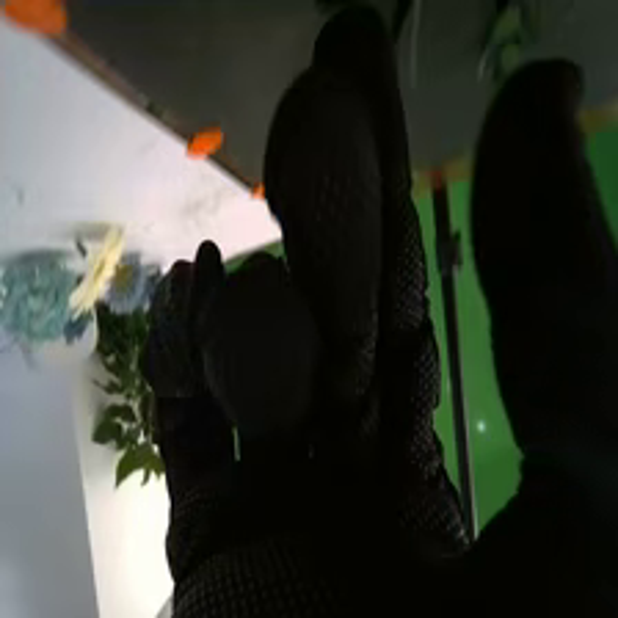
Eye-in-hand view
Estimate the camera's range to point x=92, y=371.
2.69 m.

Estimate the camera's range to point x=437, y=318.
1.27 m.

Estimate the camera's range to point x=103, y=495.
2.68 m.

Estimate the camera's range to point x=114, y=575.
2.73 m.

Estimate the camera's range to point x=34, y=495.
2.58 m.

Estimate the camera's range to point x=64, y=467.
2.56 m.

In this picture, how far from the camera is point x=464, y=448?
0.46 m.

